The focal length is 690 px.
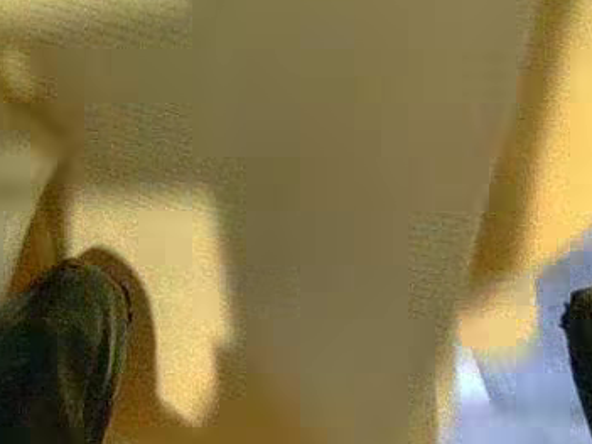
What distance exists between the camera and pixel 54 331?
77 millimetres

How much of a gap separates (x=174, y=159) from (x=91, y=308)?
3.0cm

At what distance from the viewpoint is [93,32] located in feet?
0.33

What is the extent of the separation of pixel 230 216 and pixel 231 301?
1.3cm

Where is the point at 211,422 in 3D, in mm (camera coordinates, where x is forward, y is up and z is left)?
(101, -30, 13)

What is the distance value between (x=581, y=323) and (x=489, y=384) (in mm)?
679

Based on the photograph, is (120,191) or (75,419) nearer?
(75,419)

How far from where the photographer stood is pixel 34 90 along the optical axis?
0.331ft

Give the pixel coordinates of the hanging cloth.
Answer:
(353, 191)

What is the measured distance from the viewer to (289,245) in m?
0.10

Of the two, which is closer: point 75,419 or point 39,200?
point 75,419

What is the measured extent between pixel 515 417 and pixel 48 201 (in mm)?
703

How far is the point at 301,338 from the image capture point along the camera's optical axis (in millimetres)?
101

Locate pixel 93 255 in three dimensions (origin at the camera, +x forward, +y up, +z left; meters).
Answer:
(0.105, -0.005, 0.031)

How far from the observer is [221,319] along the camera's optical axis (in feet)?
0.34

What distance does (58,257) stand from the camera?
0.334 feet

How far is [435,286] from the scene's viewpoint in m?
0.10
